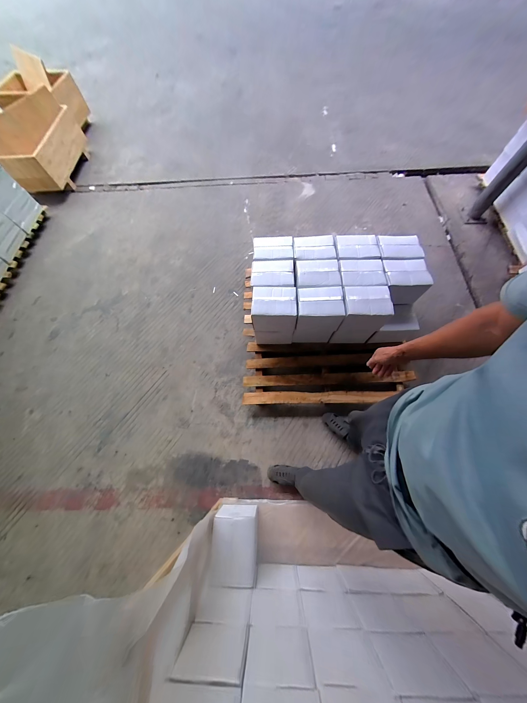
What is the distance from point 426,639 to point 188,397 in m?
1.335

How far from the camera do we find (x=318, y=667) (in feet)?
1.807

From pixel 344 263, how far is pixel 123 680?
4.929 feet

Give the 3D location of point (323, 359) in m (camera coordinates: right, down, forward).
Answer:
(0.377, 0.047, 1.392)

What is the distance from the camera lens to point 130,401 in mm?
1431

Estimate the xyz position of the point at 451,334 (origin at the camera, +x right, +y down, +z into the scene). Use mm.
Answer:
(400, -37, 476)

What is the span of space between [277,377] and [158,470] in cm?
85.1

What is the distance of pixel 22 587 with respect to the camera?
1096 millimetres

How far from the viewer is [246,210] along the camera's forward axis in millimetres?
2159

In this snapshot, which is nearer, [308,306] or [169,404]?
[308,306]

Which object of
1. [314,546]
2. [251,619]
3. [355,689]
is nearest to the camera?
[355,689]

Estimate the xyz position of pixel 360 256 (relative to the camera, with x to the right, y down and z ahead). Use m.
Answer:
(0.540, -0.527, 1.242)

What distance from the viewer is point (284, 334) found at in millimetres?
1285

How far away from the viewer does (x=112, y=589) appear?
3.602 feet

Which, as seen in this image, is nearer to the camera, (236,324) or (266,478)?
(266,478)

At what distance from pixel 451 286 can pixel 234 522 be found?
212.7 cm

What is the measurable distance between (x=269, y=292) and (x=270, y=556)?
1239 millimetres

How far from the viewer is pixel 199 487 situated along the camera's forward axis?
1.223 metres

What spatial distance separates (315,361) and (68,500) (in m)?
1.606

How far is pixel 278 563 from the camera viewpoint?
1.001 m

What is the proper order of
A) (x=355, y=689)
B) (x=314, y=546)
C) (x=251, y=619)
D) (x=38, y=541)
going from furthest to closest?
(x=38, y=541) > (x=314, y=546) > (x=251, y=619) > (x=355, y=689)

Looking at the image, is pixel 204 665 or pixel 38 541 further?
pixel 38 541

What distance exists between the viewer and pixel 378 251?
1.252m
